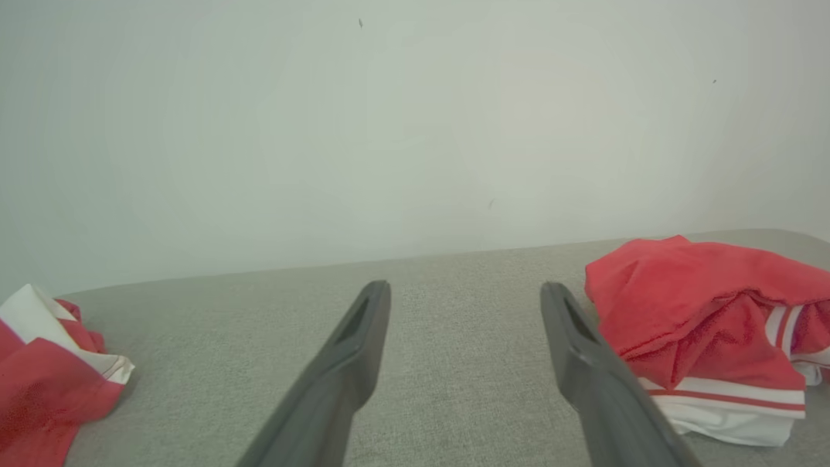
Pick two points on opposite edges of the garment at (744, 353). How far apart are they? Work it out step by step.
Actual size ~ 11.9 cm
Edge pixels: (727, 441), (765, 251)
Size in pixels = sqrt((765 - 727)**2 + (441 - 251)**2) = 194 px
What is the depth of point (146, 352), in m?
0.27
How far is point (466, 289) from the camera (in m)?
0.35
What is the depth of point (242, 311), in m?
0.32
